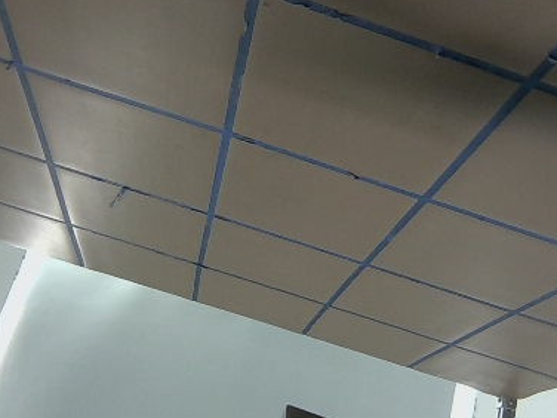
### For this image, determine the depth of the spot at pixel x=329, y=85.
The spot at pixel x=329, y=85 sits about 65.8 cm away.

### So is the spot at pixel x=2, y=151 further from the camera than 70 cm, would you say? (Y/N)
Y

### Please estimate how far the spot at pixel x=329, y=85 lies from the spot at pixel x=341, y=276.
~50.0 cm

### What depth would a depth sensor at the camera report for the spot at pixel x=341, y=276?
It's 110.2 cm away.

